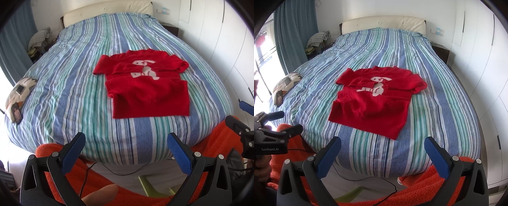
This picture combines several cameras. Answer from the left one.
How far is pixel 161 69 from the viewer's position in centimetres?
39.2

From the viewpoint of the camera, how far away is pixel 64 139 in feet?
0.869

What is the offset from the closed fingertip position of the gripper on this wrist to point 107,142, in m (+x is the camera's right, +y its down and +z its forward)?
(-0.050, 0.073, 0.130)

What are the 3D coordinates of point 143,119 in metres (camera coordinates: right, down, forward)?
(0.051, 0.046, 0.283)

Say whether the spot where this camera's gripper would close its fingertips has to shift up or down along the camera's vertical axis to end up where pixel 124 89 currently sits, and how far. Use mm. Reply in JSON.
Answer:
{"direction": "up", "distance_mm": 89}

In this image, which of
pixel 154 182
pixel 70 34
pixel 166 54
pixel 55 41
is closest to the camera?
pixel 166 54

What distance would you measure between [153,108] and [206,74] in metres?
0.395

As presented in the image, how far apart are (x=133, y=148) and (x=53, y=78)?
0.558 m

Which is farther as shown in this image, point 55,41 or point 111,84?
point 55,41

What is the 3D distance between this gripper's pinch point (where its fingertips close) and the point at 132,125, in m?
0.150

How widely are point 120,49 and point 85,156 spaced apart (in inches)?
23.31

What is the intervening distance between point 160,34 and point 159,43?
0.271 m

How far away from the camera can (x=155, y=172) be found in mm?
701

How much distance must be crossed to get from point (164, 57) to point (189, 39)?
1.413m

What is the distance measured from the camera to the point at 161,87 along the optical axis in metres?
0.337

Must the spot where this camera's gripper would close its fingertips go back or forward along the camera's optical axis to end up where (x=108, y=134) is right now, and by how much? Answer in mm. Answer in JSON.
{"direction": "forward", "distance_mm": 139}

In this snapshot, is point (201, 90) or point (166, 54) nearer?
point (201, 90)

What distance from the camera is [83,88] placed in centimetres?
37.7

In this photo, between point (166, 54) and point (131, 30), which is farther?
point (131, 30)

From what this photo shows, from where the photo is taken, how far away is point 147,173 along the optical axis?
70.6 cm

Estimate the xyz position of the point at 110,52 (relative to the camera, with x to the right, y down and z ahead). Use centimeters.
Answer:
(-9.6, -32.0, 53.2)

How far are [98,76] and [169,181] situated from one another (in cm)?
102.3

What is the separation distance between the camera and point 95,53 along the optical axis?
54.5 cm

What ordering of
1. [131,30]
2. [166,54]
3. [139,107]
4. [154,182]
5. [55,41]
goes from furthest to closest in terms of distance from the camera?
[55,41], [131,30], [154,182], [166,54], [139,107]

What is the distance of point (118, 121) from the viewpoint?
287 millimetres

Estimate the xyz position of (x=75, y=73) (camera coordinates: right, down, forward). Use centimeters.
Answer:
(-25.8, -16.0, 44.2)

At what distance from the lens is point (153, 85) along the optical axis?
13.49 inches
